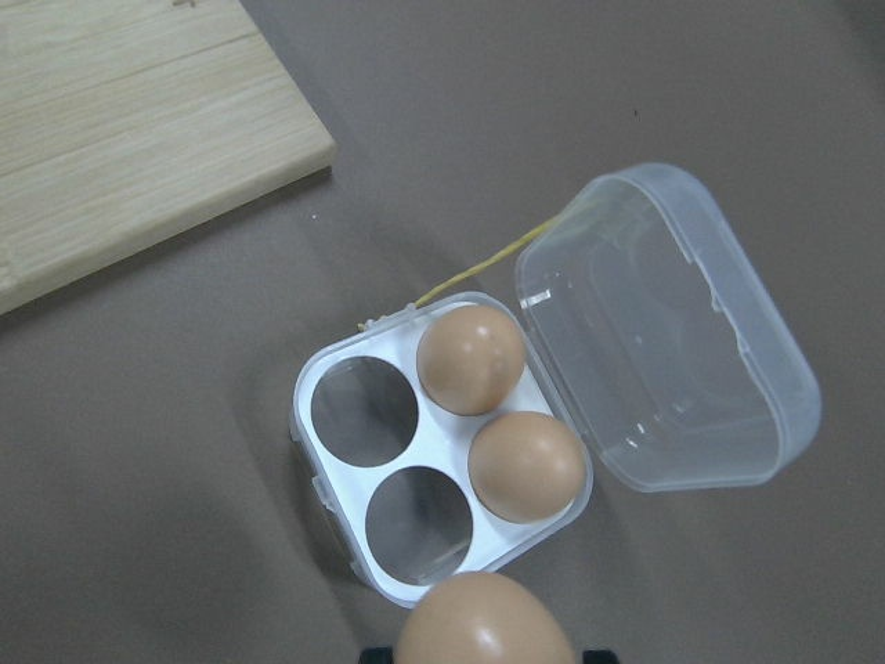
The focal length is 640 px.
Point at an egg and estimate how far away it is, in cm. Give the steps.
Location: (472, 352)
Edge pixels: (416, 360), (524, 360)
Size in the image = 524 − 416 = 108 px
Actual size ≈ 4.2 cm
Distance from the camera = focal length × actual size ÷ size in the image = 640 × 4.2 ÷ 108 = 24.9 cm
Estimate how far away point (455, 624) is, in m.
0.140
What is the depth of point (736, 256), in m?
0.183
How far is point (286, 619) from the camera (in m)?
0.244
